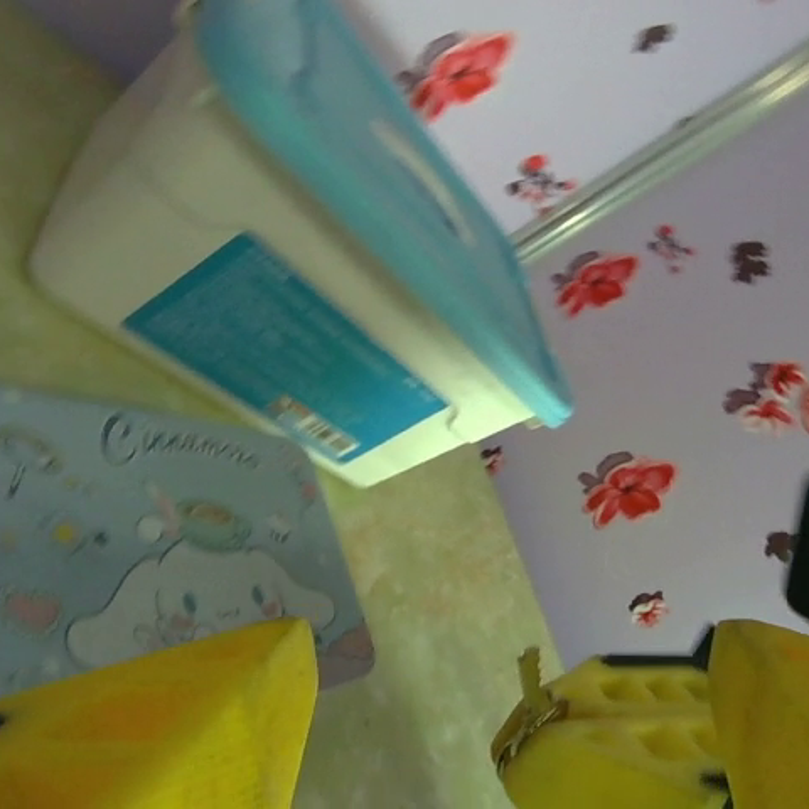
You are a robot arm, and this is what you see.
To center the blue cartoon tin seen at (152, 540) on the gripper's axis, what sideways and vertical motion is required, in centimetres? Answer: Left: 13.5 centimetres, down: 9.2 centimetres
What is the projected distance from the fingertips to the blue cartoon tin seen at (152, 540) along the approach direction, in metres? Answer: Approx. 0.118 metres
